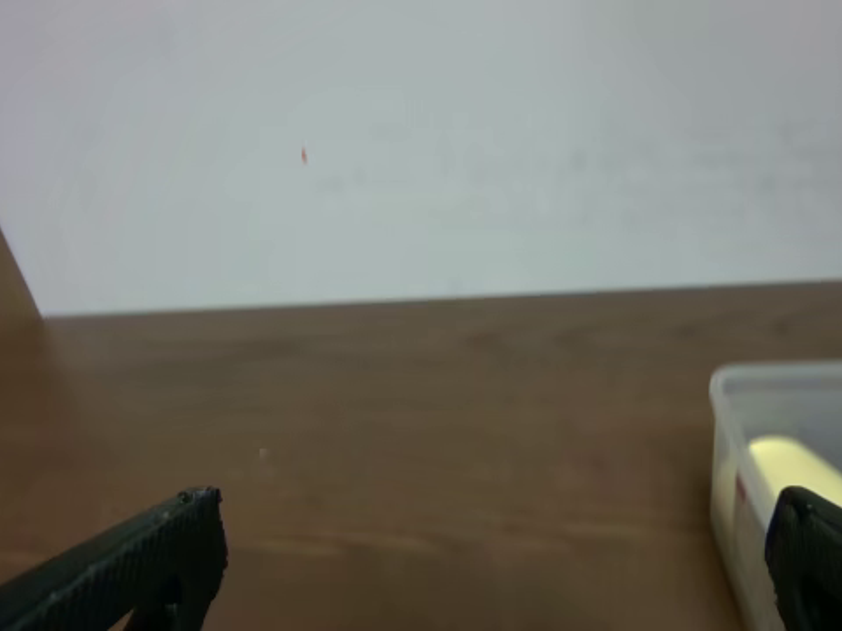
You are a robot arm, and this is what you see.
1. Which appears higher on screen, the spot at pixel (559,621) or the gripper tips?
The gripper tips.
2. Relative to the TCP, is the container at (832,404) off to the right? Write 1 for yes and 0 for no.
1
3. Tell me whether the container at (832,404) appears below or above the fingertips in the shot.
Above.
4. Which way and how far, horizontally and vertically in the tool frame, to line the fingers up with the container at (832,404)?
Right by 0.184 meters, down by 0.103 meters.
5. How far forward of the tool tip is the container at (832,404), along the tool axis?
0.181 meters.
